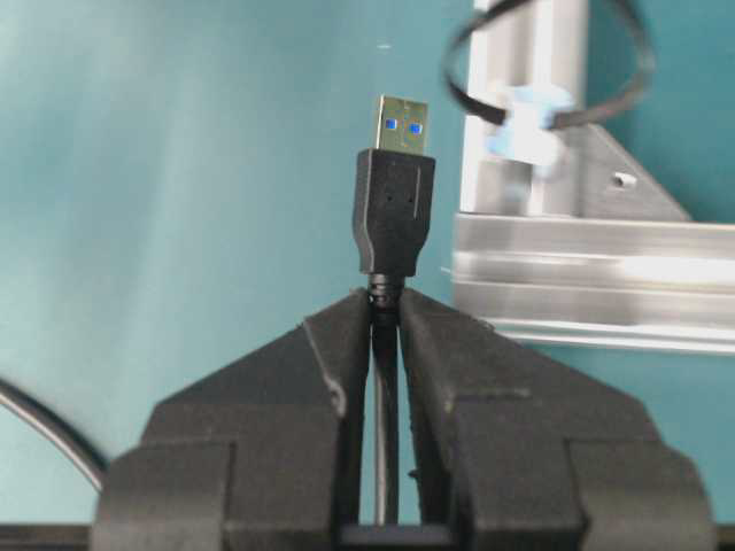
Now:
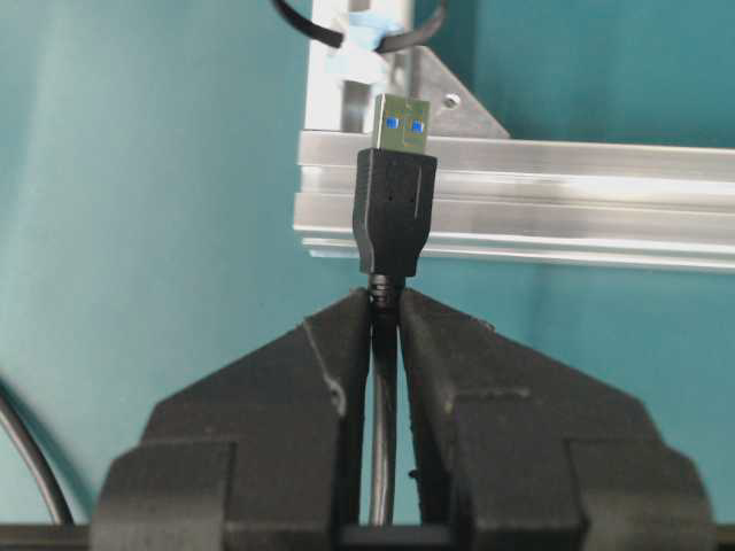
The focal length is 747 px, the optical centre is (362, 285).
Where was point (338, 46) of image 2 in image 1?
[499, 123]
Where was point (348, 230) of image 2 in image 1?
[512, 322]
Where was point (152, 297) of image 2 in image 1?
hidden
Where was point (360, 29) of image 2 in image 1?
[526, 105]
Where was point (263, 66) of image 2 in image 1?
hidden
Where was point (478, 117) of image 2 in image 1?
[652, 198]
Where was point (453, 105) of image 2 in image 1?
[622, 184]
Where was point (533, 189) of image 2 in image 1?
[719, 279]
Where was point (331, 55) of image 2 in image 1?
[492, 133]
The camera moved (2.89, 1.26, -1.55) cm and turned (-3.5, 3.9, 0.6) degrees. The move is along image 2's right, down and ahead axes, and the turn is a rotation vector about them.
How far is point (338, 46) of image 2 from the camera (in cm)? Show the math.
In image 1: (499, 123)
Lens distortion: small
Corrected for the turn = (499, 123) rotated by (3.5, -3.9, -0.6) degrees = (447, 75)
Disparity in x = 447 - 338 = 109 px
Pixels from centre = 447 - 362 = 85 px
Depth = (focal length * move right - pixels from centre * move ahead) / disparity = (747 * 2.89 - 85 * (-1.55)) / 109 = (2158.83 - (-131.75)) / 109 = 2290.58 / 109 = 21.0 cm
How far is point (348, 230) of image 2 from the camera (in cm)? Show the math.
In image 1: (512, 322)
Lens distortion: small
Corrected for the turn = (512, 322) rotated by (3.5, -3.9, -0.6) degrees = (460, 275)
Disparity in x = 460 - 348 = 112 px
Pixels from centre = 460 - 362 = 98 px
Depth = (focal length * move right - pixels from centre * move ahead) / disparity = (747 * 2.89 - 98 * (-1.55)) / 112 = (2158.83 - (-151.9)) / 112 = 2310.73 / 112 = 20.6 cm
